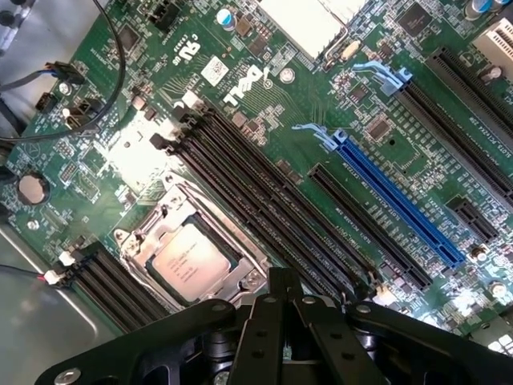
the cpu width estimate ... 39 millimeters
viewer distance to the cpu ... 200 millimeters
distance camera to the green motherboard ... 207 millimeters
